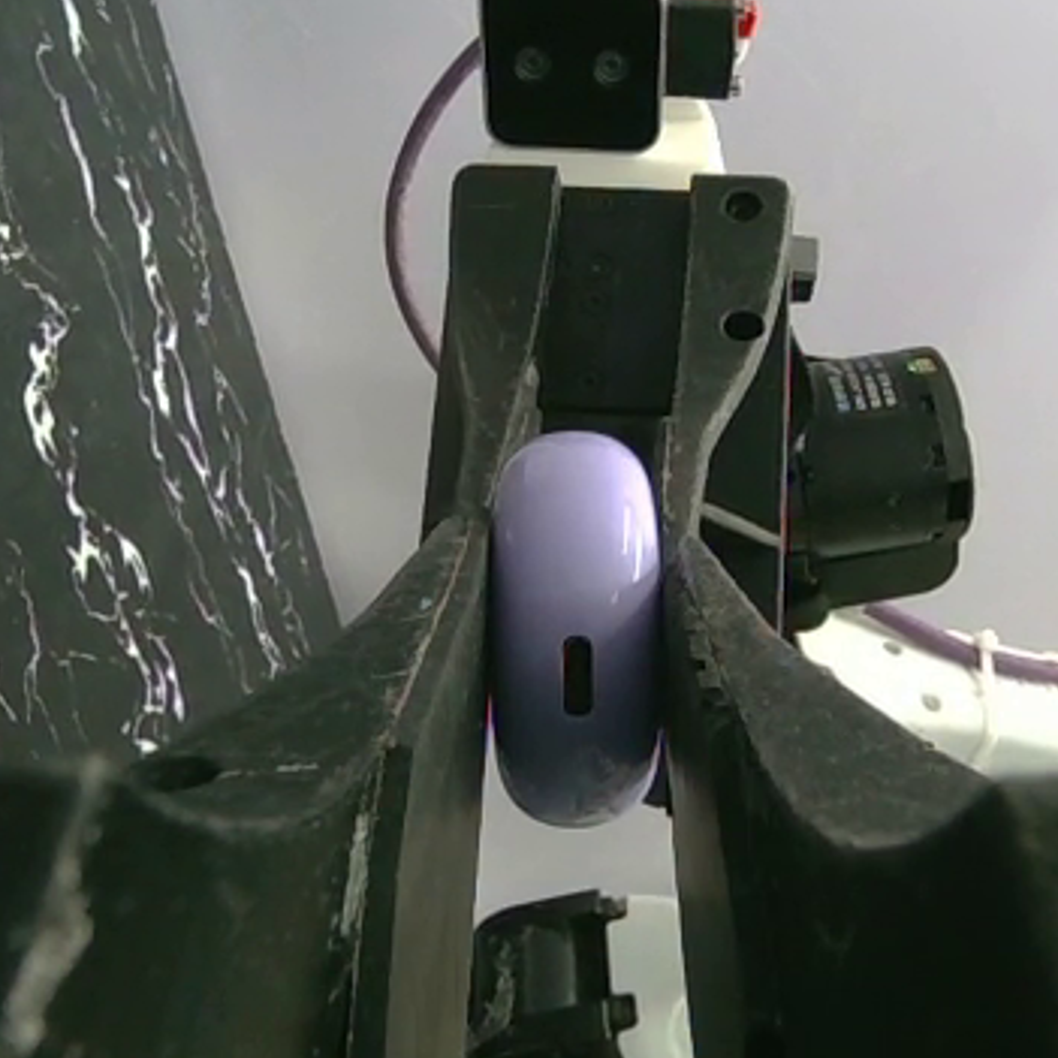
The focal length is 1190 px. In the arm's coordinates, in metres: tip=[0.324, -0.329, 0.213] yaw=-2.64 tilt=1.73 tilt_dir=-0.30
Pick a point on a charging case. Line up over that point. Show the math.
Charging case: pixel (574, 625)
Spot straight below the gripper: left of the picture
Error right in the picture ~ 0.003 m
Error up in the picture ~ -0.019 m
Picture right, in the arm's axes = (cos(yaw), sin(yaw)) = (cos(-2.64), sin(-2.64)) = (-0.877, -0.481)
Picture up, in the arm's axes = (-sin(yaw), cos(yaw)) = (0.481, -0.877)
Move = error right * picture right + error up * picture up = 0.003 * (-0.877, -0.481) + (-0.019) * (0.481, -0.877) = (-0.012, 0.015) m
Goal = tip + move = (0.324, -0.329) + (-0.012, 0.015) = (0.312, -0.314) m
Distance to move = sqrt((-0.012)**2 + 0.015**2) = 0.019 m
Lined up before the move (within 0.02 m)? 0.019 < 0.02, so yes
